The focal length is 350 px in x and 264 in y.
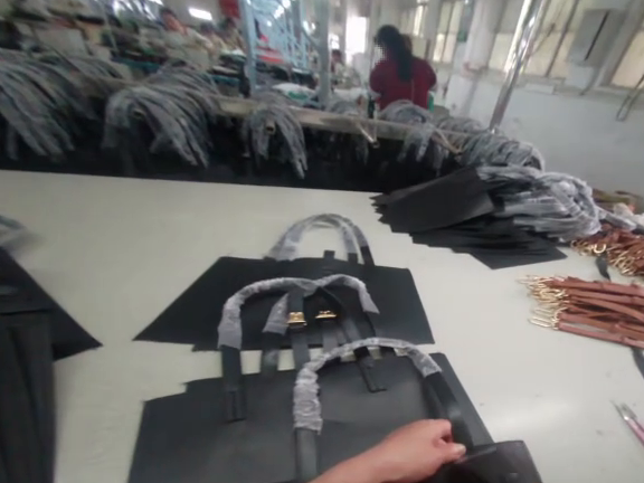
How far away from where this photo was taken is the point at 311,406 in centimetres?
38.7

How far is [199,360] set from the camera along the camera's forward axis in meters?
0.490

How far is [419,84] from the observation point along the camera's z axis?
2.980 meters

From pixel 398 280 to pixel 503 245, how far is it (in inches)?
14.29

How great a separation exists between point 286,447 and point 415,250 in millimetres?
624

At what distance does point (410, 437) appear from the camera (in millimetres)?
269

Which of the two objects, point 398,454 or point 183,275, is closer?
point 398,454

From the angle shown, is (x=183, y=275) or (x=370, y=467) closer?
(x=370, y=467)

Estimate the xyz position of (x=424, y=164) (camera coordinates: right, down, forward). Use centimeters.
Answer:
(46.0, -46.4, 167.3)

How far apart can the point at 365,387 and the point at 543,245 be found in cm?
73.7

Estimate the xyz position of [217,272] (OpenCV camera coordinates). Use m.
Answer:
(-0.174, 0.078, 0.718)

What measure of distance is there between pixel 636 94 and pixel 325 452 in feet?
15.152

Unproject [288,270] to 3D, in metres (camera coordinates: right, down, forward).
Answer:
(-0.059, 0.072, 0.712)

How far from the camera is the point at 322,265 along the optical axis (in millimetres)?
733

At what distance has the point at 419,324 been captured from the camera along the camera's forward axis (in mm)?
550

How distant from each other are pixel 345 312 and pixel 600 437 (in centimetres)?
43.2

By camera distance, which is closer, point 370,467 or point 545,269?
point 370,467

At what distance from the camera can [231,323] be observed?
0.554 metres

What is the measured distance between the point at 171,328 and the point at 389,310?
30.7cm

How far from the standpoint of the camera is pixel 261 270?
2.334 feet

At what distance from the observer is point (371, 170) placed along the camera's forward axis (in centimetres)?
184.9
